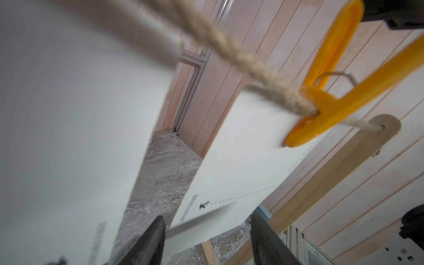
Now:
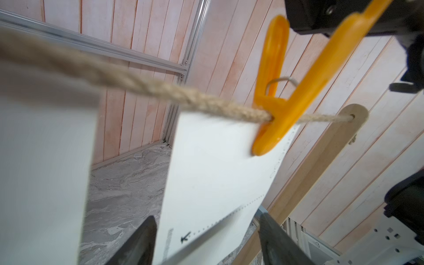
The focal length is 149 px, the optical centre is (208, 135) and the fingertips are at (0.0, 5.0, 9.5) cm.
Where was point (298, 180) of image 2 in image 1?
[312, 186]
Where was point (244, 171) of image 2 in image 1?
[270, 159]
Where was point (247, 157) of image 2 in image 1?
[278, 146]
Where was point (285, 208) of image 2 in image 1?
[294, 211]
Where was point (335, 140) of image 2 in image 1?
[359, 149]
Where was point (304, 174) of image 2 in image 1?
[320, 180]
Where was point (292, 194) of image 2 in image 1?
[303, 199]
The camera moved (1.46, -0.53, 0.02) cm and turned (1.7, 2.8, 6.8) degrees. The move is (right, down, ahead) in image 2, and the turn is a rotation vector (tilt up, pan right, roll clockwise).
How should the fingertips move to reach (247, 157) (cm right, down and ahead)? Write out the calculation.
Match in image 1: (278, 146)
Lens distortion: small
Without the rotation = (278, 146) rotated by (-1.7, -2.8, -6.8) degrees = (270, 142)
Shift in x = 270 - 247 = 23 px
Pixels from centre = 270 - 208 = 62 px
Depth = (focal length * move right - pixels from centre * move ahead) / shift = (149 * 1.46 - 62 * 0.02) / 23 = (217.54 - 1.24) / 23 = 216.3 / 23 = 9.4 cm
Right of the camera = (x - centre x) * depth / focal length = (247 - 208) * 9.4 / 149 = 2.5 cm
Down from the camera = (y - centre y) * depth / focal length = (157 - 135) * 9.4 / 149 = 1.4 cm
Offset = (right, down, depth) - fingertips = (2.5, 1.4, 9.4) - (0.0, 5.0, 9.5) = (2.5, -3.6, -0.1) cm
Between the fingers? no
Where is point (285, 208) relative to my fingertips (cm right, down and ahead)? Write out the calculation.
Match in image 1: (294, 211)
Lens distortion: small
Without the rotation = (294, 211) rotated by (-1.7, -2.8, -6.8) degrees = (294, 204)
Shift in x = 294 - 285 = 9 px, too small to triangulate
Estimated depth: about 24.7 cm
Right of the camera: about 12.8 cm
Down from the camera: about 11.4 cm
Offset = (right, down, depth) - fingertips = (12.8, 11.4, 24.7) - (0.0, 5.0, 9.5) = (12.8, 6.4, 15.2) cm
Between the fingers? no
